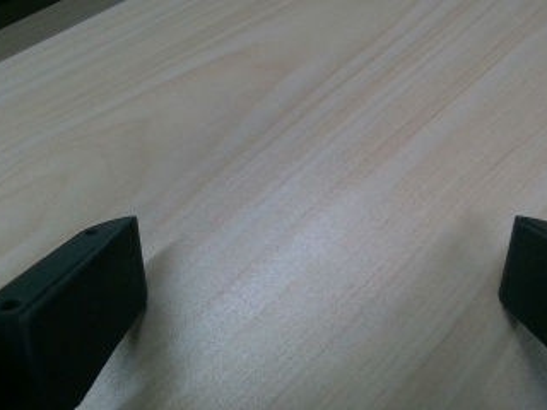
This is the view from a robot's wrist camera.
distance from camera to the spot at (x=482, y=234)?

Roughly 120 mm.

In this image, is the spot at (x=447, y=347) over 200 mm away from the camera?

No.

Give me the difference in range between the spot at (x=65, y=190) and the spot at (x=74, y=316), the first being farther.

Roughly 70 mm.

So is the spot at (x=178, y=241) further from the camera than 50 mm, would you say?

Yes.

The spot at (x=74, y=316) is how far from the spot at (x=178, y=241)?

Roughly 59 mm.

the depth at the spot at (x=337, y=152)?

Roughly 139 mm.

